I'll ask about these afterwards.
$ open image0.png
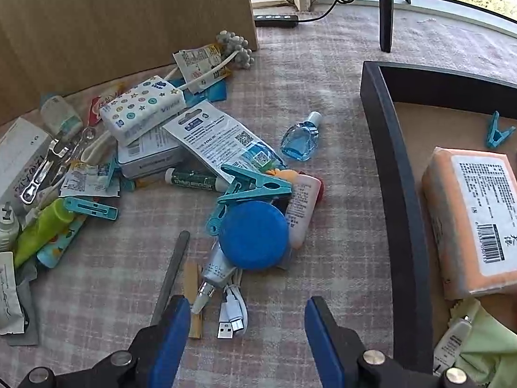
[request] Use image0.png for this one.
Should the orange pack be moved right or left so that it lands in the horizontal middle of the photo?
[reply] left
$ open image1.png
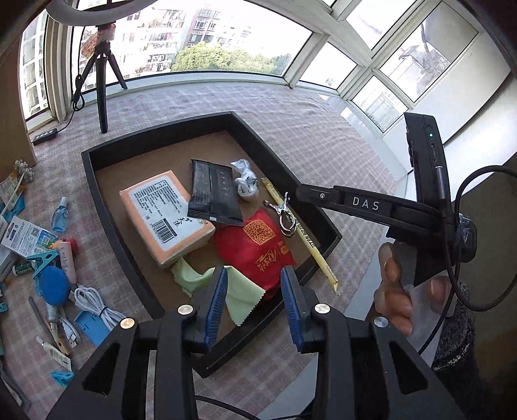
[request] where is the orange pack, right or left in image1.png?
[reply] left
